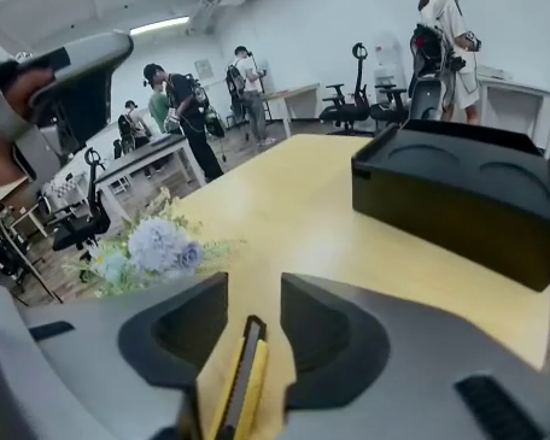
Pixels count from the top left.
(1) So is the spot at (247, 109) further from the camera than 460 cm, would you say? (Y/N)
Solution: N.
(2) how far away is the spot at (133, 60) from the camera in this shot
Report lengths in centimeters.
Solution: Approximately 236 cm.
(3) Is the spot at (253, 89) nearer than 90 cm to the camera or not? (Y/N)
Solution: N.
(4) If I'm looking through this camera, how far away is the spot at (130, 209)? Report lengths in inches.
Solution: Approximately 88 in.
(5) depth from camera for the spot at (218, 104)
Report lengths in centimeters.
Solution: Approximately 412 cm.
